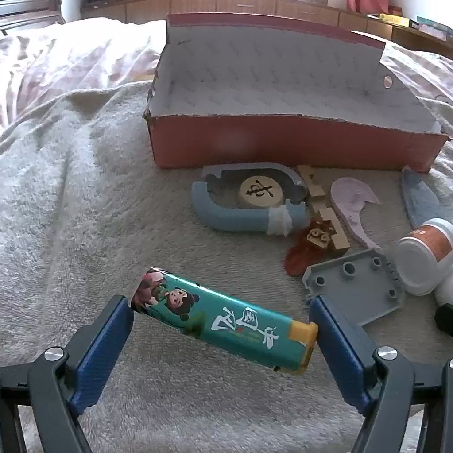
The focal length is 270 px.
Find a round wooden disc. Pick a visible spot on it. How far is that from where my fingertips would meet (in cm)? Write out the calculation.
Where the fingertips would meet: pixel (222, 296), depth ≈ 13.1 cm
Round wooden disc: pixel (257, 190), depth ≈ 18.1 cm
Ahead = object depth - fingertip depth = 18.1 - 13.1 = 5.0 cm
Right of the fingertips ≈ 2.4 cm
Down from the fingertips ≈ -5.8 cm
Distance = √(ahead² + right² + down²) = √(5.0² + 2.4² + (-5.8)²) = 8.0 cm
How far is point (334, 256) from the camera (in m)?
0.164
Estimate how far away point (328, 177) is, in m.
0.203
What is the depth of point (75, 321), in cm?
13.1
